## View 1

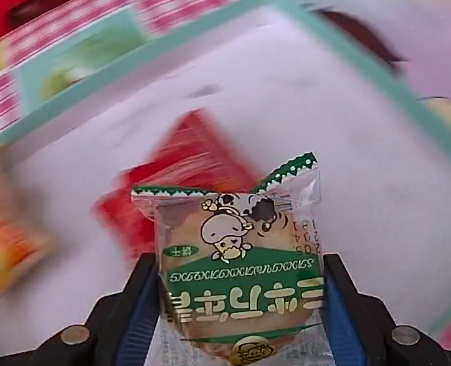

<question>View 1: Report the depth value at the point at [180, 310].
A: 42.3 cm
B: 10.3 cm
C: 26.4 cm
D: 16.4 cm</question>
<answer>B: 10.3 cm</answer>
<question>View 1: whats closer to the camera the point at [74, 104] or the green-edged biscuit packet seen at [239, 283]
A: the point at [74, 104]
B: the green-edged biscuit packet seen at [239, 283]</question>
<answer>B: the green-edged biscuit packet seen at [239, 283]</answer>
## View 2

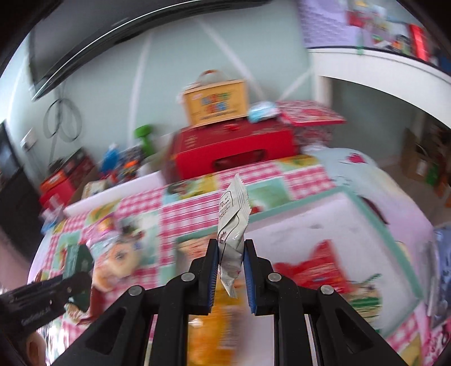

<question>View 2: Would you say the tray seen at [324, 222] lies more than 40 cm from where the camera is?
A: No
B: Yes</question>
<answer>A: No</answer>
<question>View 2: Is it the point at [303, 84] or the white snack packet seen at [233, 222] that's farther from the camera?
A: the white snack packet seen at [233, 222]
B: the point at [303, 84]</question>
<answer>B: the point at [303, 84]</answer>
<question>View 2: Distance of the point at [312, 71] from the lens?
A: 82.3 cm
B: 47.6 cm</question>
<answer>B: 47.6 cm</answer>
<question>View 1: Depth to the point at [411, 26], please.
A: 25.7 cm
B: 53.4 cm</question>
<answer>A: 25.7 cm</answer>
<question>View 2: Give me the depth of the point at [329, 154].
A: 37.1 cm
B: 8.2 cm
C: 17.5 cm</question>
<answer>A: 37.1 cm</answer>
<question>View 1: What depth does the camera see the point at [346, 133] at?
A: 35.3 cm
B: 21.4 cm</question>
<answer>B: 21.4 cm</answer>
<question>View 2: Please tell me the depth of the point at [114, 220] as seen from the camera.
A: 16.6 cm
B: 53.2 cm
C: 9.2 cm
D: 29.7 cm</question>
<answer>D: 29.7 cm</answer>
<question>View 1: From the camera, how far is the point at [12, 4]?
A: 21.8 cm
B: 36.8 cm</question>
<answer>B: 36.8 cm</answer>
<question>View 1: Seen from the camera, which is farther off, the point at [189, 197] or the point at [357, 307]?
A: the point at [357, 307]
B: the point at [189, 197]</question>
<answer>B: the point at [189, 197]</answer>
